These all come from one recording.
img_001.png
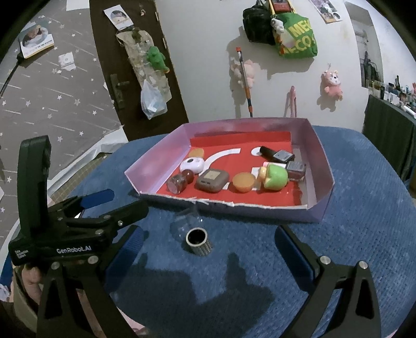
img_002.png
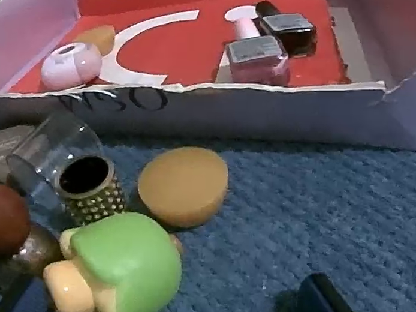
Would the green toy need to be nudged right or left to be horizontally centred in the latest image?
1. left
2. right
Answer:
2.
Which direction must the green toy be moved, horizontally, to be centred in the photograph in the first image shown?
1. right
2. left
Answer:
2.
